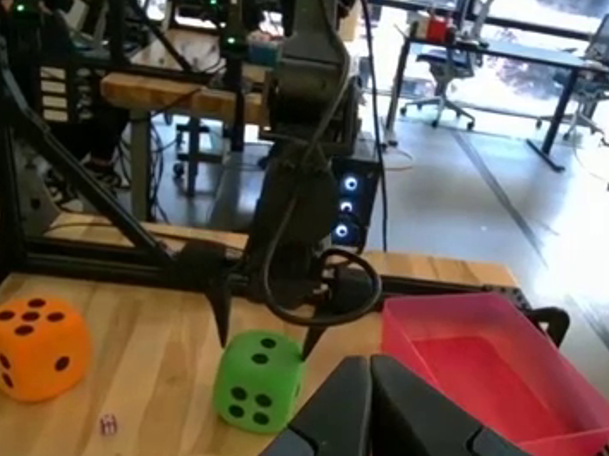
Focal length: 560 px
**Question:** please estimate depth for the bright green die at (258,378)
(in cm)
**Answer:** Around 54.3 cm.

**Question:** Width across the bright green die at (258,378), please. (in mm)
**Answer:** Around 82 mm.

